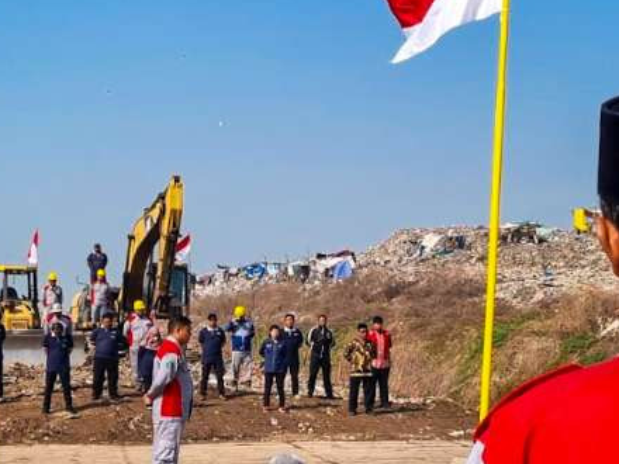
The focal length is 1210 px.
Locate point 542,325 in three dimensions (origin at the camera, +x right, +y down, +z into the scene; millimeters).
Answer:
(4257, 1725, 22263)

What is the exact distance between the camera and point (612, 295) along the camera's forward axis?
22932 mm

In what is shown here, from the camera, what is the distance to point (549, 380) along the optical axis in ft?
5.76

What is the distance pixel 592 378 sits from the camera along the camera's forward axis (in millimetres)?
1675

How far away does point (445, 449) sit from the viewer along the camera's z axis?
1698 cm

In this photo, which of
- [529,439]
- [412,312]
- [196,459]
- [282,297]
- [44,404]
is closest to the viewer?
[529,439]

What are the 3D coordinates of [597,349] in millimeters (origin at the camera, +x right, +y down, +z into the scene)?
(4743, 1951, 20096)

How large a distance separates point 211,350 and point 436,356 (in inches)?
220

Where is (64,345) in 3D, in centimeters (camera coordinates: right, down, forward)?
(-389, 179, 1888)

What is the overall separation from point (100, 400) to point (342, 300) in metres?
17.1

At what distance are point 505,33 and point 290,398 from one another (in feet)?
48.9

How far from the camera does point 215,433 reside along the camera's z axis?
60.0 ft

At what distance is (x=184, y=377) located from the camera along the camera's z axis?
1115 cm

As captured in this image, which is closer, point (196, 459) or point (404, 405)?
point (196, 459)

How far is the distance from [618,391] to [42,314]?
2754cm

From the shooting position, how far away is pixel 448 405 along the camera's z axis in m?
21.5

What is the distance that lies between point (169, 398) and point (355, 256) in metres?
48.6

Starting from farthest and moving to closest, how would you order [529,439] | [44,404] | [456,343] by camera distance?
[456,343]
[44,404]
[529,439]

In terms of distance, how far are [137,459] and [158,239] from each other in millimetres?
12082

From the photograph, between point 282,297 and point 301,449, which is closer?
point 301,449

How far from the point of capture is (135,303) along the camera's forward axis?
25.6 meters

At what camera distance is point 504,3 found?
783cm

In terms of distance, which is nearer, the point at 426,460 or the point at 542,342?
the point at 426,460
